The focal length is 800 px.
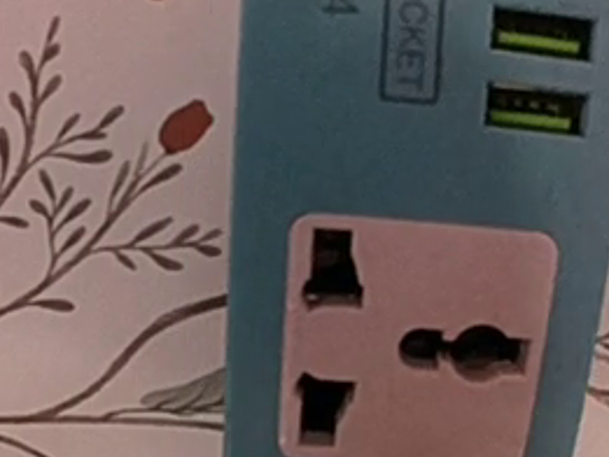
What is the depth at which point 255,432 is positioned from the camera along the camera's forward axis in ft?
0.329

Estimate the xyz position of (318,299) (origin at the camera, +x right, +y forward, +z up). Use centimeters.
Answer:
(0.2, 9.7, -0.9)

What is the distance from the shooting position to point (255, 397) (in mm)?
99

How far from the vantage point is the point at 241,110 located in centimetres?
9.2

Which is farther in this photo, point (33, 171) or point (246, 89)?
point (33, 171)

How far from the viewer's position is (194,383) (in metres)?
0.135

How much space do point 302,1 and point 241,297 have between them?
36 mm

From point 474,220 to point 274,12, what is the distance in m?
0.034

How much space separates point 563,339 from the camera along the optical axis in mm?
98

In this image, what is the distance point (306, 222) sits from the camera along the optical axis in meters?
0.094

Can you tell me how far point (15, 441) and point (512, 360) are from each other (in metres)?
0.092

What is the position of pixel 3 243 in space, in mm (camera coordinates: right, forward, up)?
(-52, 131, -2)

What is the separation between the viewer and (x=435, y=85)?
0.091m

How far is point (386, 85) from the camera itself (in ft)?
0.299

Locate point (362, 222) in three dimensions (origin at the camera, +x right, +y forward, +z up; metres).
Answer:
(0.007, 0.094, 0.001)

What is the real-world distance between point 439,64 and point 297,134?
0.018 m

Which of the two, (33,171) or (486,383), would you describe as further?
(33,171)

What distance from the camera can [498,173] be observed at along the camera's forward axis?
0.305ft

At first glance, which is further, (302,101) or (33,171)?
(33,171)

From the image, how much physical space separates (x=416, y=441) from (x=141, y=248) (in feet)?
0.186

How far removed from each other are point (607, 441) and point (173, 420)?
79mm
